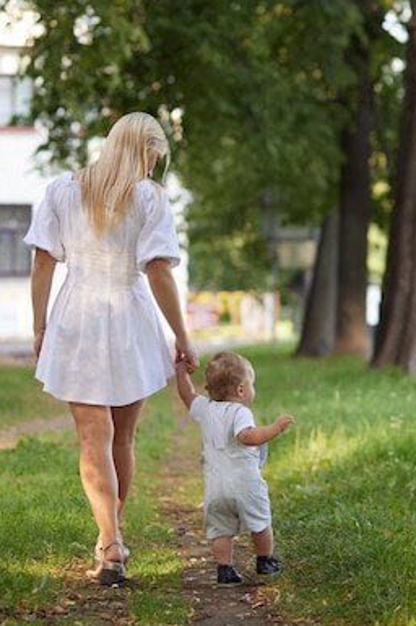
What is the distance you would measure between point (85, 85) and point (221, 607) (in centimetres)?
1848

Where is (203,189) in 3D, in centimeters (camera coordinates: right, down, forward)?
(-9, -271, 3712)

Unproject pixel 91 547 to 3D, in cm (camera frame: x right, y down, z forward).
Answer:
(-60, 120, 878)

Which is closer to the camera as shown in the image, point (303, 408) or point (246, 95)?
point (303, 408)

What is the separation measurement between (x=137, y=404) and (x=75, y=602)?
1.28 m

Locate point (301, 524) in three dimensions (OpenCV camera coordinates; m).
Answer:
(0.53, 1.20, 9.69)

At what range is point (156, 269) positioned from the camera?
26.5 ft

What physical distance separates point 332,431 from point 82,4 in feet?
34.1

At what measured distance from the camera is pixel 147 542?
933 cm

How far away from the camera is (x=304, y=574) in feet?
26.7

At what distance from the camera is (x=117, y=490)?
27.7 feet

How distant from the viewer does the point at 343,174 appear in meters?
32.1

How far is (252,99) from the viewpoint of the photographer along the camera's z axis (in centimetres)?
2812

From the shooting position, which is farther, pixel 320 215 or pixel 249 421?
pixel 320 215

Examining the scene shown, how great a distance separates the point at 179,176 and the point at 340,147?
3132 millimetres

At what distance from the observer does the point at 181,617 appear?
7.16m

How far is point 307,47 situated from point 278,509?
67.0 ft

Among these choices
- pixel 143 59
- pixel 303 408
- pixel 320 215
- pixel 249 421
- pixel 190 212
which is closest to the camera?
pixel 249 421

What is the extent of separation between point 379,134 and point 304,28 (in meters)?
3.32

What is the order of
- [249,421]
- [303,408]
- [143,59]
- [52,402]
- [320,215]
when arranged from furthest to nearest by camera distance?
[320,215], [143,59], [52,402], [303,408], [249,421]

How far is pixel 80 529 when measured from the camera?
9.19 metres

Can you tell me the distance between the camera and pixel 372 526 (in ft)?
29.4

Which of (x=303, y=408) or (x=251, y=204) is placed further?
(x=251, y=204)
